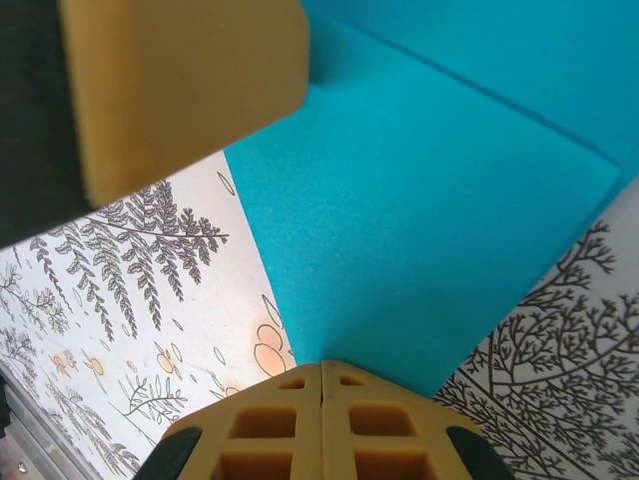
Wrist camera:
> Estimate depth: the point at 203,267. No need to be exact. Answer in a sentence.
The range from the camera to the point at 203,267 is 4 inches.
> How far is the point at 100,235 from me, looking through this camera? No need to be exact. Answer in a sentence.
Along the camera's viewing axis, the point at 100,235 is 5 inches out.
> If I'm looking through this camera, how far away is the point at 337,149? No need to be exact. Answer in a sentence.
The camera's distance to the point at 337,149 comes out to 3 inches.
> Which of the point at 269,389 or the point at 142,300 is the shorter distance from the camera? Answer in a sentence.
Looking at the point at 269,389 and the point at 142,300, the camera sits closer to the point at 269,389.
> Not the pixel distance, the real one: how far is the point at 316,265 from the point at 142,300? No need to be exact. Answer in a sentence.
As the crow flies, the point at 316,265 to the point at 142,300 is 3 inches.
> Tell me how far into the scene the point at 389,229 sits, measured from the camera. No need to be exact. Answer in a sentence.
The camera sees the point at 389,229 at a depth of 3 inches.
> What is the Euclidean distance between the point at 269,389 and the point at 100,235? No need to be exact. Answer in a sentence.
The point at 269,389 and the point at 100,235 are 4 inches apart.
